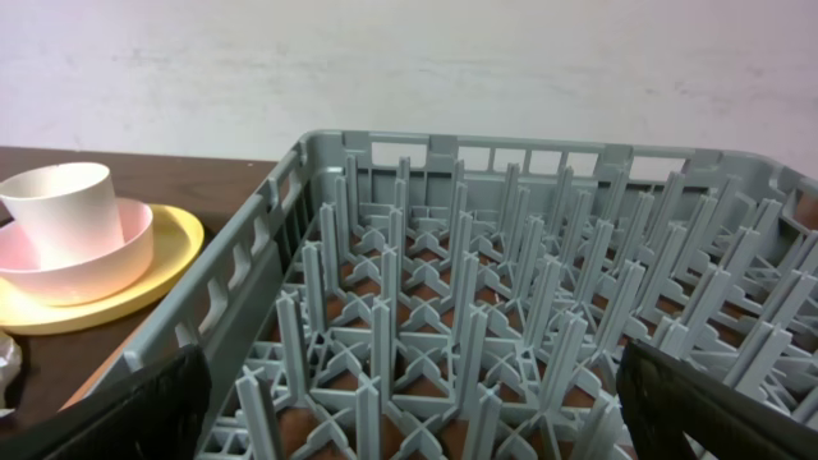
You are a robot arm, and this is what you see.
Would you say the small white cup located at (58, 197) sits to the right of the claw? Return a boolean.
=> false
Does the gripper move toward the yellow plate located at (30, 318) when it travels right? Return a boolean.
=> false
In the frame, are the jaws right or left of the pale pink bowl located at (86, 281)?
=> right
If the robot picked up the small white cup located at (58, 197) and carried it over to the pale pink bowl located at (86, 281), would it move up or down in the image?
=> down
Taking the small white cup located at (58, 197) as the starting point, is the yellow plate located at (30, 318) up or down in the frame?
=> down
